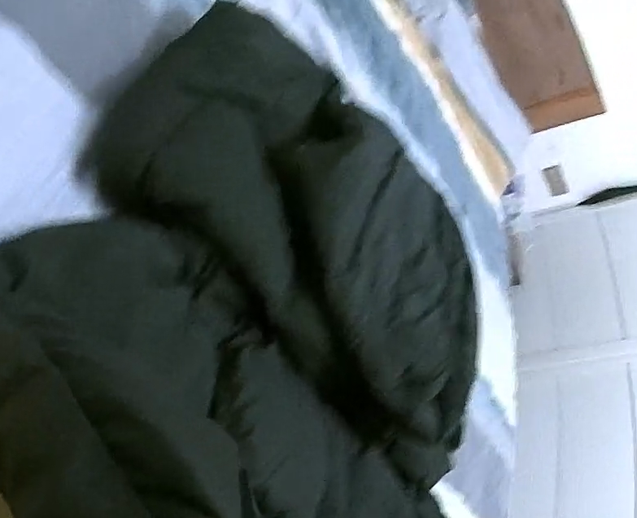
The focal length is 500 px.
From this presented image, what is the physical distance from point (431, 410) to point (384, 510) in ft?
0.301

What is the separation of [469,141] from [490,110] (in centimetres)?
19.7

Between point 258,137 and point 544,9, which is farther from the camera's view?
point 544,9

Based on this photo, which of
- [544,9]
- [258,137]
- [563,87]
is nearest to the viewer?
[258,137]

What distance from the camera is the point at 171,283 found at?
28.3 centimetres

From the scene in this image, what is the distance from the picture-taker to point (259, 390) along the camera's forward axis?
30.0 centimetres

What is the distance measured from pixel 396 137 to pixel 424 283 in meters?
0.135

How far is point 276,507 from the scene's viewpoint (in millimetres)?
281

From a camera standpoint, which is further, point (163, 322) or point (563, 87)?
point (563, 87)

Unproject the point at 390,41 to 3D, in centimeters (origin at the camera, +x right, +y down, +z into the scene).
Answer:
(17.7, -48.3, 103.0)

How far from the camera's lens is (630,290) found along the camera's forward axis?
1.723 meters

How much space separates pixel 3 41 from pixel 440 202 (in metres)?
0.404

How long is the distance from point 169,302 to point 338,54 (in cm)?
59.2

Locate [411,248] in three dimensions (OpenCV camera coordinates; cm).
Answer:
(8.0, -1.0, 42.8)

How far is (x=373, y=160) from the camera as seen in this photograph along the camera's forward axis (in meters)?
0.397

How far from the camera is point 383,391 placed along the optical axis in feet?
1.156

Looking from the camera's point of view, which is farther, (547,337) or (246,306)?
(547,337)

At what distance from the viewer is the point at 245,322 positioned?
32.2 cm

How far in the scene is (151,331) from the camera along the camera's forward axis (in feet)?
0.856

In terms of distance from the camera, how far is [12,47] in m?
0.272

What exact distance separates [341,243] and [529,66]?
1.658m

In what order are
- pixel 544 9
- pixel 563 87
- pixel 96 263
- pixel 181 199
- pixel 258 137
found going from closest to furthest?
pixel 96 263
pixel 181 199
pixel 258 137
pixel 544 9
pixel 563 87

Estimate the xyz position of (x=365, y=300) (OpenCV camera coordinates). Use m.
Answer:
(0.034, 0.028, 0.355)
